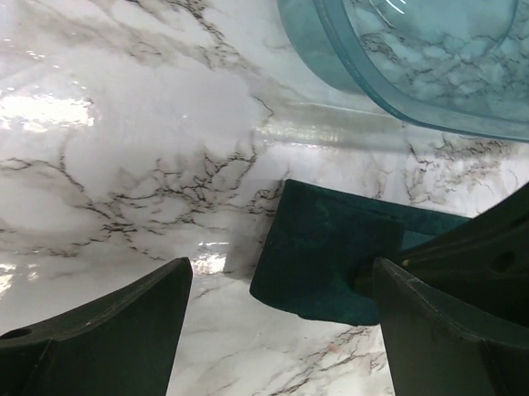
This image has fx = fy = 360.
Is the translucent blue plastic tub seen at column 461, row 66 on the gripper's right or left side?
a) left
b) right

b)

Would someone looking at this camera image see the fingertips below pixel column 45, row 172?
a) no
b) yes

b)

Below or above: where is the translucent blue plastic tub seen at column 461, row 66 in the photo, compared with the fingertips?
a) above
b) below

a)

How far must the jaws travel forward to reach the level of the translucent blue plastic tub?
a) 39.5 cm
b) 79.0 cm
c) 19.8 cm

c)

